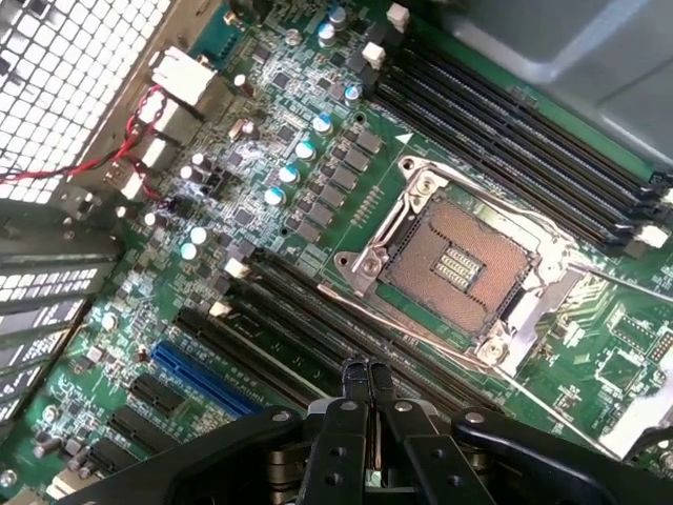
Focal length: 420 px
[request] Is the spot at <180, 383> out past 50 cm from the camera?
[reply] no
[request] which is nearer, the spot at <670, 138> or the spot at <85, 358>
[reply] spot at <670, 138>
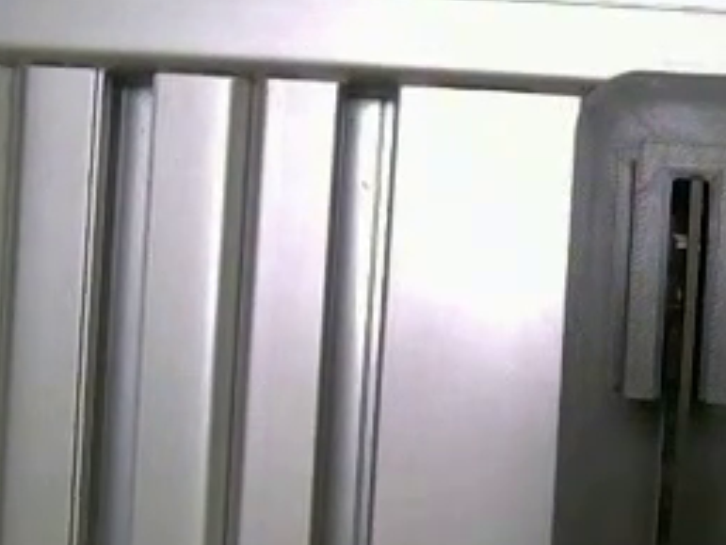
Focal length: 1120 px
[request] Is the spot at <348, 376> out past 27 cm from the camera?
[reply] no
[request] which is nearer, the spot at <693, 252> or the spot at <49, 108>
[reply] spot at <693, 252>
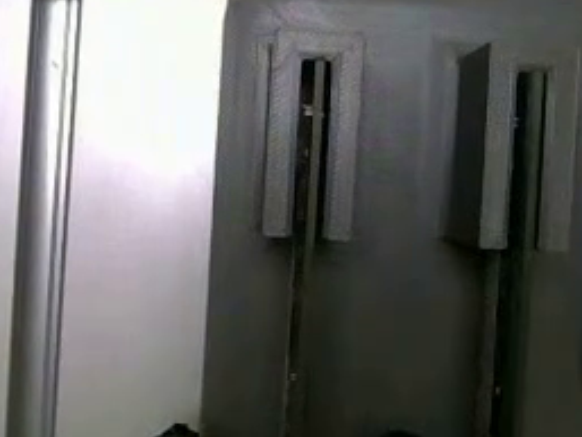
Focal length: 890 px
[request] Is the spot at <433, 75> out past 8 cm from the camera?
[reply] yes
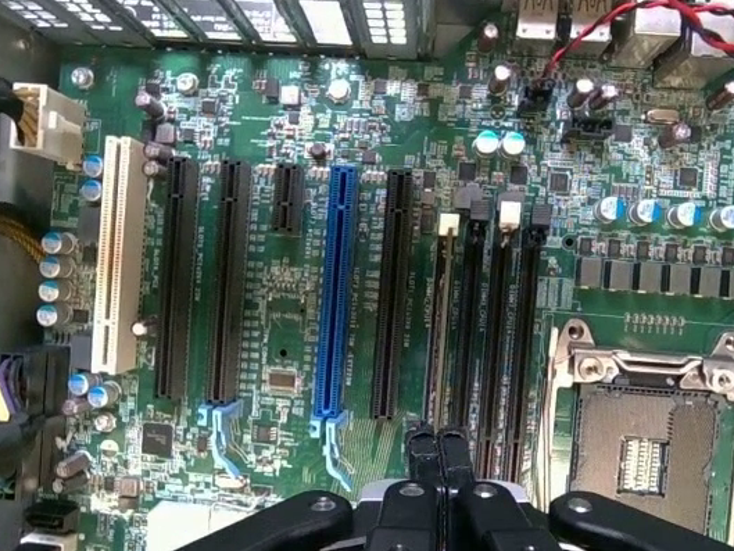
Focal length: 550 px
[request] Is the spot at <629, 174> out past 42 cm from the camera?
[reply] no
